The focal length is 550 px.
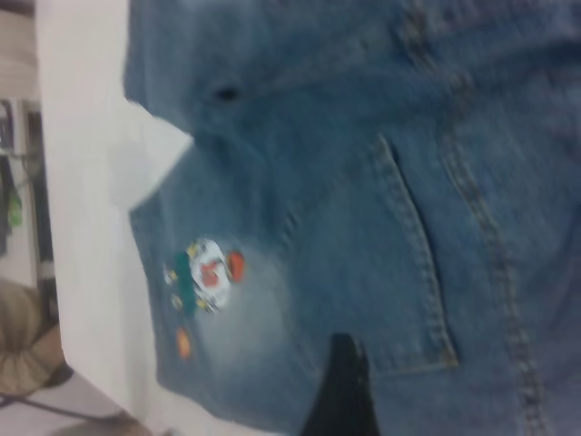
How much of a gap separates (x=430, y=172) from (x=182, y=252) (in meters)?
0.29

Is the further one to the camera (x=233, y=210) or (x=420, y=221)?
(x=233, y=210)

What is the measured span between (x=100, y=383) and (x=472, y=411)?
2.038ft

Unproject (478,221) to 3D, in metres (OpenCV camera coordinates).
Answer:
(0.081, -0.001, 0.233)

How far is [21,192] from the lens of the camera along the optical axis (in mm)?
1578

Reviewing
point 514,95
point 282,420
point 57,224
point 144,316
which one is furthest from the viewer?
point 57,224

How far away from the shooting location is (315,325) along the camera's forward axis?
0.34m

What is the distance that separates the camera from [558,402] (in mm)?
214

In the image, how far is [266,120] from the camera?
0.35m

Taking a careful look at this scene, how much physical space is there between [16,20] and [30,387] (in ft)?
3.78

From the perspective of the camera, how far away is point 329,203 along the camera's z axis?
310mm

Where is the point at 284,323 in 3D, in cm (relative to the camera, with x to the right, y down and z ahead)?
(0.0, 6.6, 36.4)

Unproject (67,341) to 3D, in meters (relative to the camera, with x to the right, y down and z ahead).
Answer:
(-0.342, 0.185, 0.875)

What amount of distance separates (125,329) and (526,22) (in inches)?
21.67

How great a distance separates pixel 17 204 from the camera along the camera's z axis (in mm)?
1617

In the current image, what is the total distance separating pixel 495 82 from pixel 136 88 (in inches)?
14.84

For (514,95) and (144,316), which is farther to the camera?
(144,316)

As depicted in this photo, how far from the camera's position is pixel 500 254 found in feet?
0.74

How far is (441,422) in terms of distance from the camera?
26.3 centimetres

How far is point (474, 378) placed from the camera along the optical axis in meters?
0.24

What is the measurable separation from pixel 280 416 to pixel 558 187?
0.25 meters

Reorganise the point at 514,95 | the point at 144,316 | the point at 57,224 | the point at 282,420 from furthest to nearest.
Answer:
the point at 57,224 → the point at 144,316 → the point at 282,420 → the point at 514,95

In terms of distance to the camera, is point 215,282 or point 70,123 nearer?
point 215,282
